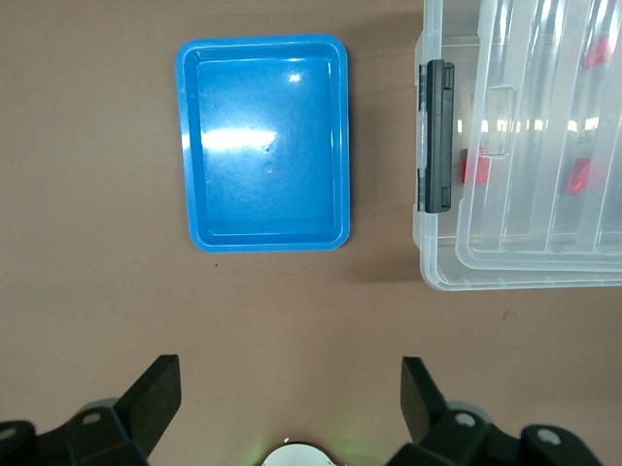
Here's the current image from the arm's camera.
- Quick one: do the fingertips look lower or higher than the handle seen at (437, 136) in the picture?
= lower
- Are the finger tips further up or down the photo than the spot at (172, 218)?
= down
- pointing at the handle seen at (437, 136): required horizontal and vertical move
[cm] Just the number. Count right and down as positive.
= 15.6, -15.7
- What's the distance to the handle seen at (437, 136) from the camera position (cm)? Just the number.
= 44.5
